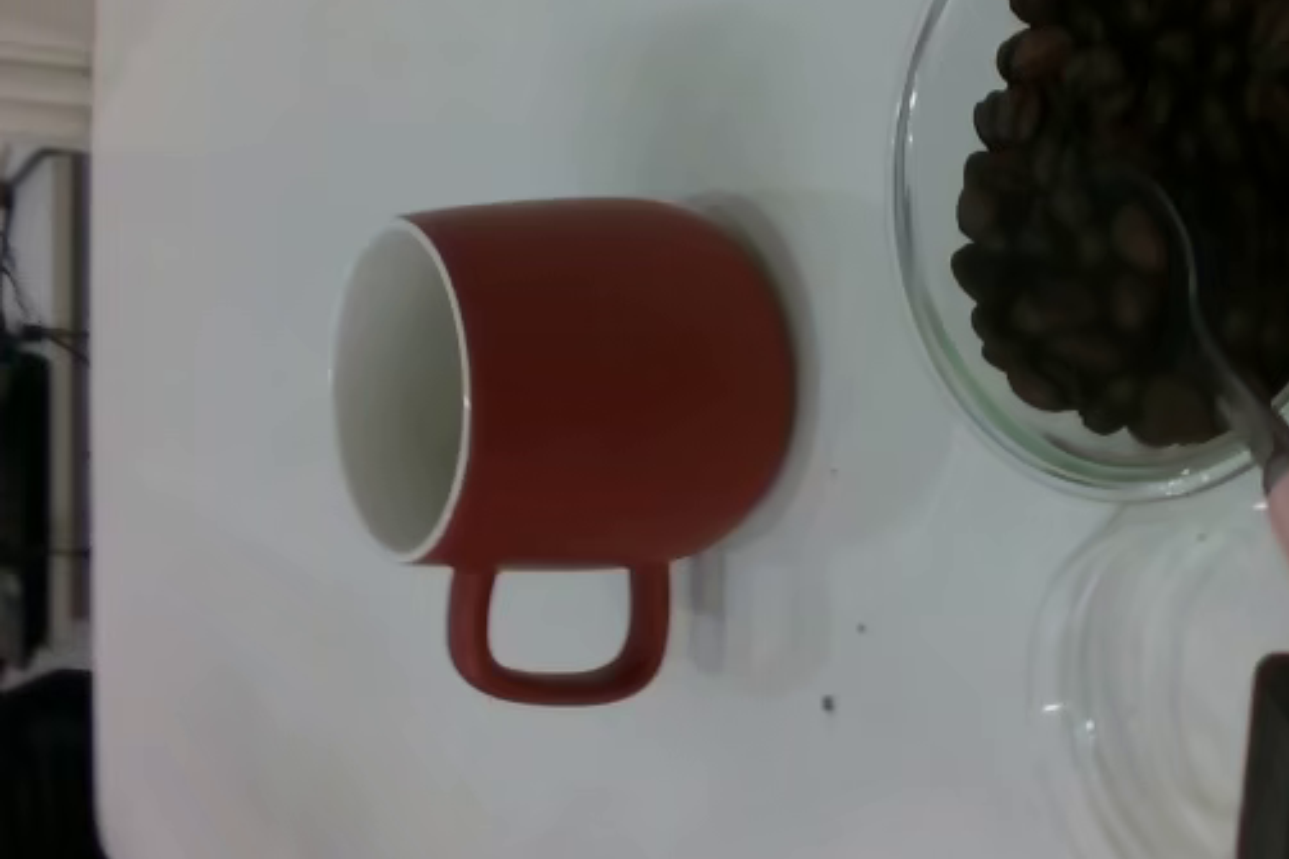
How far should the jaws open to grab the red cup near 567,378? ~10.8 centimeters.
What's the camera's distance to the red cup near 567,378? ~34.0 centimeters.
